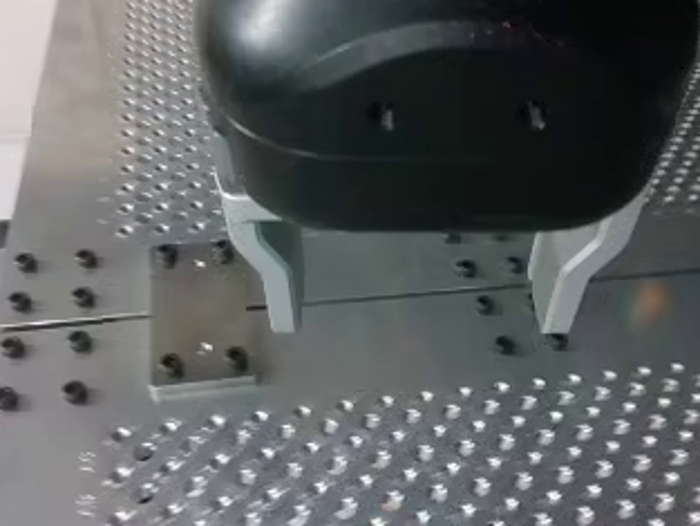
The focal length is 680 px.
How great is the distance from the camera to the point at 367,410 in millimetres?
320

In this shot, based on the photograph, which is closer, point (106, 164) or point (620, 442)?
point (620, 442)

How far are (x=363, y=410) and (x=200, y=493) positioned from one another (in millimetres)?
82

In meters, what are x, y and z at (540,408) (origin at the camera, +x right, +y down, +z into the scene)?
(0.093, 0.071, 0.329)

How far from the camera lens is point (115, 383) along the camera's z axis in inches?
12.62

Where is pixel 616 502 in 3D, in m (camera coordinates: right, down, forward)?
(0.117, 0.106, 0.295)

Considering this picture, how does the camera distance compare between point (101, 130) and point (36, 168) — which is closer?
point (36, 168)

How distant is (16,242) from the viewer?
0.383 metres

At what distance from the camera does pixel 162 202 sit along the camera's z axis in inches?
16.52

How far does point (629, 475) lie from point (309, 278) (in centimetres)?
19.1

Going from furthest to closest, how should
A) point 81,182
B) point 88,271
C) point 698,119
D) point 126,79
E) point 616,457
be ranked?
1. point 698,119
2. point 126,79
3. point 81,182
4. point 88,271
5. point 616,457

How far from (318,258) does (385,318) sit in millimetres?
59

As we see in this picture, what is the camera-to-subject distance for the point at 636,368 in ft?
1.161

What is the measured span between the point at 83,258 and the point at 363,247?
15.6 centimetres

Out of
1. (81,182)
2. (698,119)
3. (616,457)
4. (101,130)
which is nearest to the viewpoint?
(616,457)

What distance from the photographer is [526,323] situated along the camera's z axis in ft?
1.219

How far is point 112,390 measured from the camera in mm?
318

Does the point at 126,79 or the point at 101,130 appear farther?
the point at 126,79

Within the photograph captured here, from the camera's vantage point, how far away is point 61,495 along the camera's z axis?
0.278 meters

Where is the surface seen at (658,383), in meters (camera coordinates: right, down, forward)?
(0.160, 0.063, 0.347)

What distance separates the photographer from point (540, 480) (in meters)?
0.301

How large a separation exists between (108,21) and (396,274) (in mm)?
364

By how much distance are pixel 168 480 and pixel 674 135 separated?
0.459 meters
